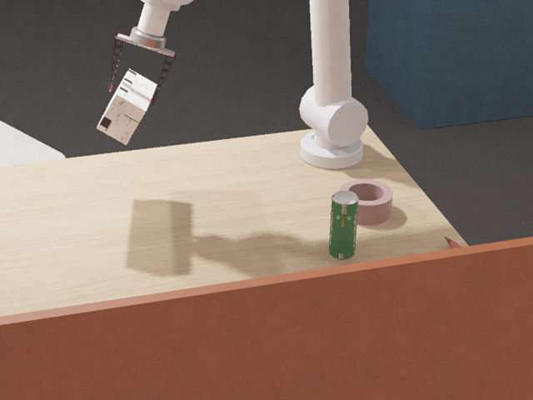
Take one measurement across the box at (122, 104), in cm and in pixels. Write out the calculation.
Actual size ≈ 6.6 cm
Endpoints: (112, 98), (142, 115)
Size in the image = sqrt((142 - 112)^2 + (115 - 98)^2) = 34 px
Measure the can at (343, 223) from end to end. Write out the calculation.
Actual size ≈ 14.1 cm
Endpoints: (341, 259), (345, 190)
Size in the image = sqrt((345 - 341)^2 + (259 - 190)^2) = 69 px
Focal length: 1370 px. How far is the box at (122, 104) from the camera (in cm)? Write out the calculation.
Depth = focal length * actual size / size in the image = 1370 * 6.6 / 34 = 265.9 cm
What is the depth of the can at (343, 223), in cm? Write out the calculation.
Depth = focal length * actual size / size in the image = 1370 * 14.1 / 69 = 280.0 cm
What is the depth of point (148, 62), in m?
5.444
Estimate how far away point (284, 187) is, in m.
2.979
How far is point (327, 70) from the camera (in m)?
2.963
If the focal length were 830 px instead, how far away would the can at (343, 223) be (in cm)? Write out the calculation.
Depth = focal length * actual size / size in the image = 830 * 14.1 / 69 = 169.6 cm
